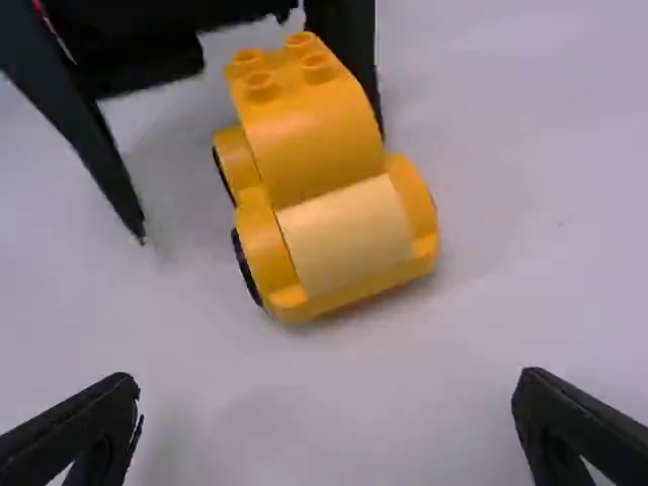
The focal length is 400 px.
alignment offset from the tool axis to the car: 0 inches to the left; 2 inches up.
